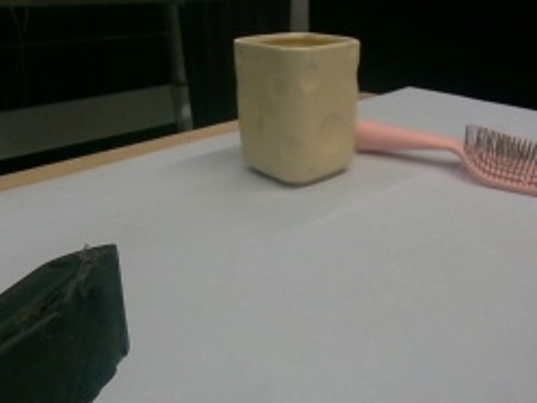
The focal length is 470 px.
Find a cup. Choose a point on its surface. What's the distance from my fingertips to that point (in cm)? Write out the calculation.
Where the fingertips would meet: at (351, 278), depth: about 11.4 cm
Cup: at (293, 66), depth: about 34.2 cm
Forward = object depth - fingertip depth = 34.2 - 11.4 = 22.8 cm
Right of the fingertips: about -2.3 cm
Down from the fingertips: about -14.0 cm
Distance = sqrt(forward^2 + right^2 + down^2) = sqrt(22.8^2 + (-2.3)^2 + (-14.0)^2) = 26.9 cm
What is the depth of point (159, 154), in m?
0.47
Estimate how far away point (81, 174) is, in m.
0.42
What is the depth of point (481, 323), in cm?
24.6
